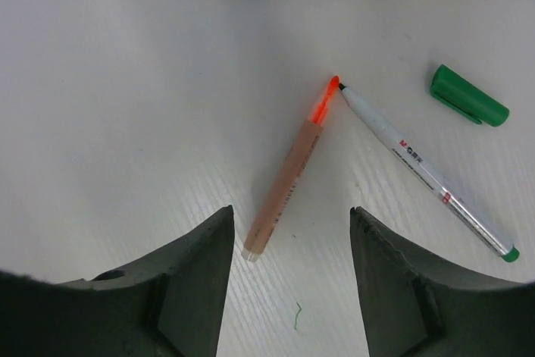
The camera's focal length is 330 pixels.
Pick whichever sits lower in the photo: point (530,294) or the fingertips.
Point (530,294)
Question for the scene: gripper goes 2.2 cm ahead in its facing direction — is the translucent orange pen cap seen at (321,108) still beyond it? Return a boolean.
True
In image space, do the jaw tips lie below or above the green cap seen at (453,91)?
Below
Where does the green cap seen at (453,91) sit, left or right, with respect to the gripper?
Right
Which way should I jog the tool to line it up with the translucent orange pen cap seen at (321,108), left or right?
Right
